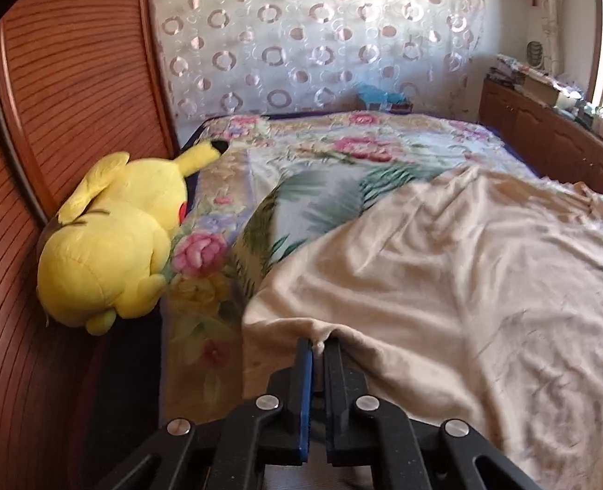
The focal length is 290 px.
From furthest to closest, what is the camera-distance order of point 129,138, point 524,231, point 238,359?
point 129,138, point 238,359, point 524,231

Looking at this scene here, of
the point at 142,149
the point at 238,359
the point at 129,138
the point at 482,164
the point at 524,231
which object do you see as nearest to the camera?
the point at 524,231

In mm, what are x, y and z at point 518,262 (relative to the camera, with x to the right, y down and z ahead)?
(170, 9, 180)

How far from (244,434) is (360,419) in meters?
0.030

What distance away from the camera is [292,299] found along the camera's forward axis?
0.553ft

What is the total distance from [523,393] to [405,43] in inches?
79.45

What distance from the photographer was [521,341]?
13.2cm

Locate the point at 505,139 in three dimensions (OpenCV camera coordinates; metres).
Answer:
(1.358, -0.770, 1.497)

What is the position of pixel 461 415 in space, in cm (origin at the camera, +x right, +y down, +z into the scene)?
(7.5, 7.8, 10.1)

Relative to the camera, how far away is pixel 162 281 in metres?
0.380

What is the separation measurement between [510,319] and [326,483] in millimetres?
147

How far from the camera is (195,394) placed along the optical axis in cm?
34.5

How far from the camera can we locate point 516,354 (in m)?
0.126

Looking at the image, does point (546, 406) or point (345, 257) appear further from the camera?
point (345, 257)

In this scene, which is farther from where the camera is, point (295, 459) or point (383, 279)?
point (383, 279)

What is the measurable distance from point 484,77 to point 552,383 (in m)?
2.291

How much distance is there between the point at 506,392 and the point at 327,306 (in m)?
0.117

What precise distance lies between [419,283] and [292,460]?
0.145 m

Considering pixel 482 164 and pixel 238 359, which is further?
pixel 482 164

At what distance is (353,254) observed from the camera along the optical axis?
0.637 feet

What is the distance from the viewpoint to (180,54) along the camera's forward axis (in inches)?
55.23

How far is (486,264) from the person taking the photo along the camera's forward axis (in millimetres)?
177

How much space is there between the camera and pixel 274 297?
6.68 inches
